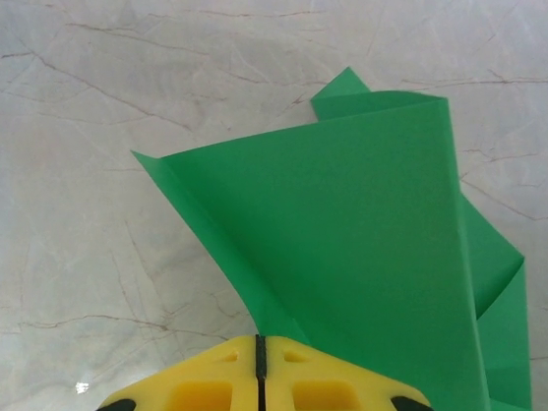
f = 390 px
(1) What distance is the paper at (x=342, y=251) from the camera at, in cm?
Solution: 13.0 cm
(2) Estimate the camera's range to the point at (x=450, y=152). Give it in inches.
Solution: 5.4 in
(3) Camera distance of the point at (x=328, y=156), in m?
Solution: 0.129 m
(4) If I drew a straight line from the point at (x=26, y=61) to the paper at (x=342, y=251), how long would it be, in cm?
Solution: 12.5 cm
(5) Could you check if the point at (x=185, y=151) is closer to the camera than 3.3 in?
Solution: No
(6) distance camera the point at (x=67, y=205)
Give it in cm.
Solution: 12.6 cm
